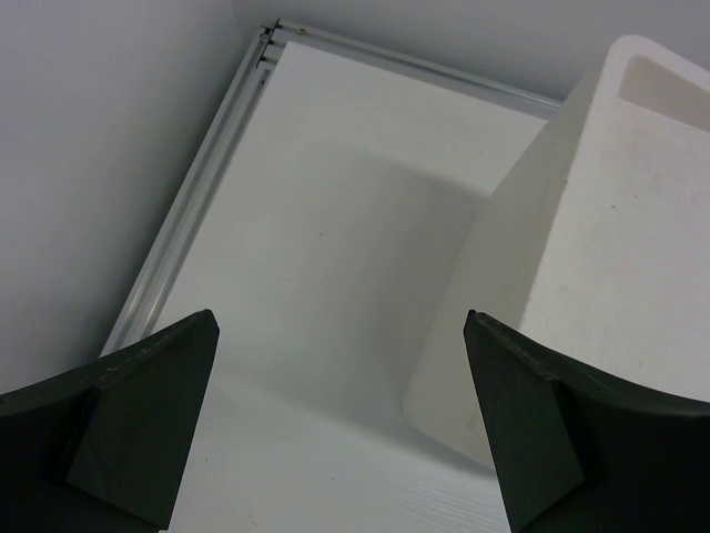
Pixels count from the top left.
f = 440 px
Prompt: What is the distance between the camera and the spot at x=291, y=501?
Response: 433 mm

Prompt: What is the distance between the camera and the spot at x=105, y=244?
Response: 504 mm

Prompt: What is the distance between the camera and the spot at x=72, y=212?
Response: 446 mm

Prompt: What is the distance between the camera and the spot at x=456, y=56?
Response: 596 mm

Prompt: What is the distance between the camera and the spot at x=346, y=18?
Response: 597 mm

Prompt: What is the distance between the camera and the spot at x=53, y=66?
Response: 373 mm

